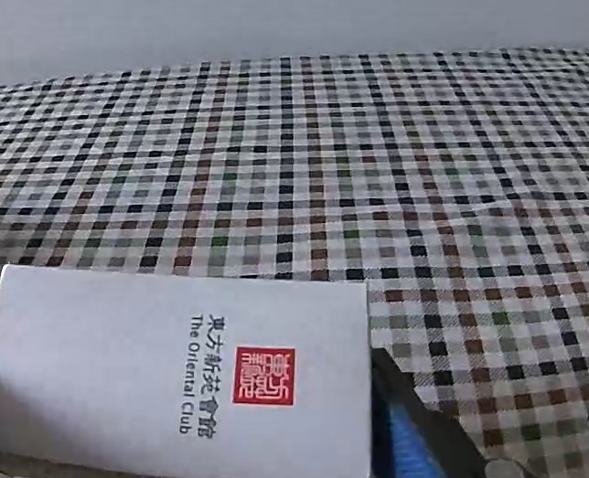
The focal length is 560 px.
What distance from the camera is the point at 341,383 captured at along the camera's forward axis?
100 millimetres

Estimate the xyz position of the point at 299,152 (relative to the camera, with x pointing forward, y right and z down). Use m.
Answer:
(0.285, 0.003, -0.044)

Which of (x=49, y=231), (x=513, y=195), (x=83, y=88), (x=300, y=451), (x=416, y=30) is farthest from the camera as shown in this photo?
(x=416, y=30)

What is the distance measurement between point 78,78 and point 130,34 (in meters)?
0.049

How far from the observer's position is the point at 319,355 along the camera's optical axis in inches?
4.01

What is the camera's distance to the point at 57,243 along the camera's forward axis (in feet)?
0.752

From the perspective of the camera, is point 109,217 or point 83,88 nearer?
point 109,217

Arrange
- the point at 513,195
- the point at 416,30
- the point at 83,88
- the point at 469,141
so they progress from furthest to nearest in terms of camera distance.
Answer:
the point at 416,30 > the point at 83,88 > the point at 469,141 > the point at 513,195

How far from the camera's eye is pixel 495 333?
19.5cm

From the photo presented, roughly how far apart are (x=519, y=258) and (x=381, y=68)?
18.8 centimetres

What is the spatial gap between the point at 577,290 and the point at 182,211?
176 millimetres

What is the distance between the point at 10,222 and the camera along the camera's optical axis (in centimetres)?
24.0

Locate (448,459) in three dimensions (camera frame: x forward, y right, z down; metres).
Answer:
(0.083, 0.026, 0.035)

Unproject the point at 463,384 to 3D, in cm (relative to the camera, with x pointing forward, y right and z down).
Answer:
(17.9, 5.8, 4.8)

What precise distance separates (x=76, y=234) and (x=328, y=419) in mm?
175

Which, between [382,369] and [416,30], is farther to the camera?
[416,30]

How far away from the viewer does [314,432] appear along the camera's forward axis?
95 mm

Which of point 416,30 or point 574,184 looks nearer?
point 574,184

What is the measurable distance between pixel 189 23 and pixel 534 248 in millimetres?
270

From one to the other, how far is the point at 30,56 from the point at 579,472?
0.413 m

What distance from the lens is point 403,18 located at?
0.376m

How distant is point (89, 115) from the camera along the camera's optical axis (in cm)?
32.1

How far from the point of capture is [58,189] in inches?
10.25
